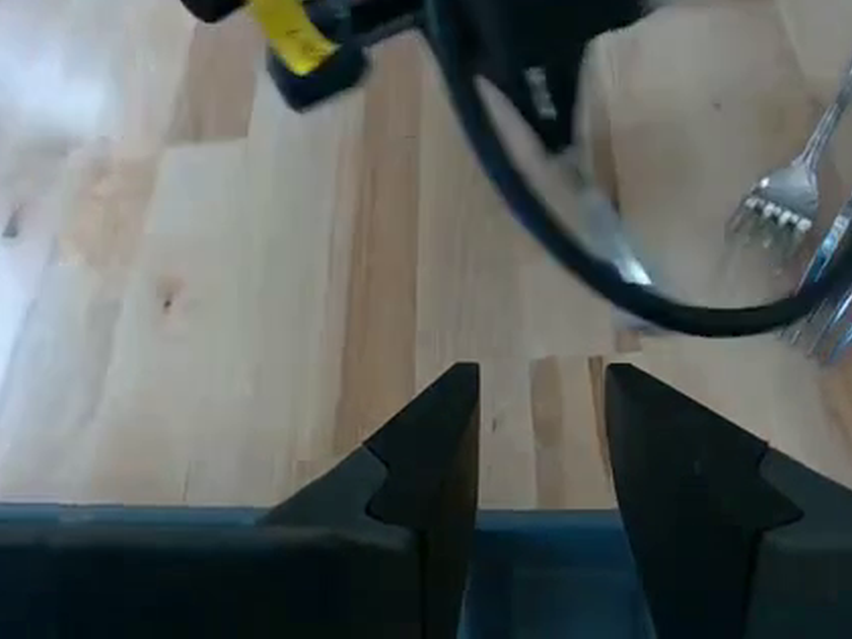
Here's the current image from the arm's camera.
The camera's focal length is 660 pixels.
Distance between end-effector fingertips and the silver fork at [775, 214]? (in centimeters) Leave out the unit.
19.7
